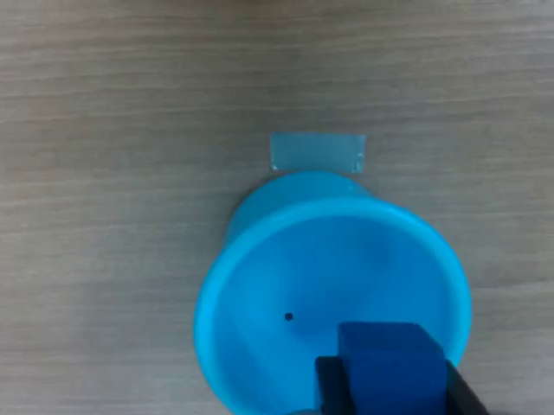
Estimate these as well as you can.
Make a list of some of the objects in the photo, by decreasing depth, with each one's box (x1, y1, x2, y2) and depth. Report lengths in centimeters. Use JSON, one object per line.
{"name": "blue plastic cup", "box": [194, 172, 471, 415], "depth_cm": 25.7}
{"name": "blue tape piece", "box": [270, 132, 365, 173], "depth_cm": 24.4}

